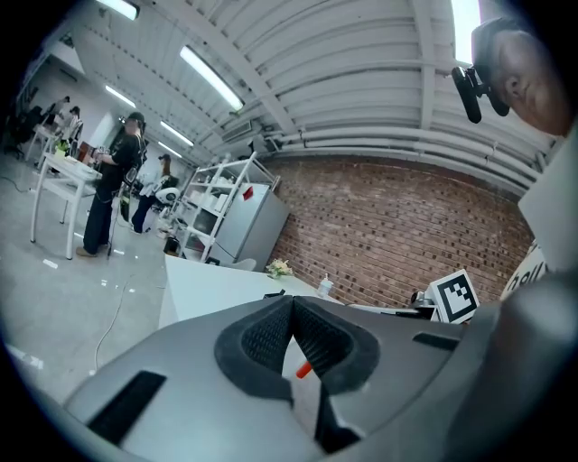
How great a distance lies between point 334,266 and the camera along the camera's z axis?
4.660 feet

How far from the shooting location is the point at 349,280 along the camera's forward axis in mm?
1293

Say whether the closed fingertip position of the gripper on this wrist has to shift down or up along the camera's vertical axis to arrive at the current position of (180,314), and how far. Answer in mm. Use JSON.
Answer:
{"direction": "down", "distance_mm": 184}

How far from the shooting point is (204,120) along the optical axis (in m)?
2.382

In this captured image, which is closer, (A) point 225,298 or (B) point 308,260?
(A) point 225,298

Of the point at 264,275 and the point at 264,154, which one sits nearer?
the point at 264,275

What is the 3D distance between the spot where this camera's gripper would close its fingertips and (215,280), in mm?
633

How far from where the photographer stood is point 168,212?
342.5 centimetres

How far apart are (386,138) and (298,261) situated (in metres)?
1.891

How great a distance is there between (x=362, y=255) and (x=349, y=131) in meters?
1.466

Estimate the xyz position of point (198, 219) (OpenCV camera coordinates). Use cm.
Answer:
(-163.3, -17.5, 214.9)

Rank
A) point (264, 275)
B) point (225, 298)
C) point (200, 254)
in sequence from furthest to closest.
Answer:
1. point (200, 254)
2. point (264, 275)
3. point (225, 298)

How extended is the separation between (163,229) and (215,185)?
175.3 cm

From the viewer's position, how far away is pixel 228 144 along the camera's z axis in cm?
292.9

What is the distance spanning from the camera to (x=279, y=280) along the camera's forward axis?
1.114 meters

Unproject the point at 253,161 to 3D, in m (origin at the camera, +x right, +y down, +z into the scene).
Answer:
(-0.537, -0.996, 1.821)

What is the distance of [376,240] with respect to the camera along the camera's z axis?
4.240 ft

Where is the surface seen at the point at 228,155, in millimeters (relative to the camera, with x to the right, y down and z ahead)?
(-1249, -1486, 2401)

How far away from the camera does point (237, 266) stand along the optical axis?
1.188 metres

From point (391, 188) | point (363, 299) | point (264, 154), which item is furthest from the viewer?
point (264, 154)

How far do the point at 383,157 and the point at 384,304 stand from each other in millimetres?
1800

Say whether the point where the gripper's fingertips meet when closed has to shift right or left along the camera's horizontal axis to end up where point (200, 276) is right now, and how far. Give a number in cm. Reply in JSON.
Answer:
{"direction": "left", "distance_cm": 42.2}

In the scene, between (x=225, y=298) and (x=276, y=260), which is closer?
(x=225, y=298)

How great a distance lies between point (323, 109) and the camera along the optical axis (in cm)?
156.7

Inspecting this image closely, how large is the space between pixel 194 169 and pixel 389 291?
6.461 meters

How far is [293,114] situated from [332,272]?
2.443 metres

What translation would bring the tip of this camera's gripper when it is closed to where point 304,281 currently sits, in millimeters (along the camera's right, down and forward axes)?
(160, 558, 1409)
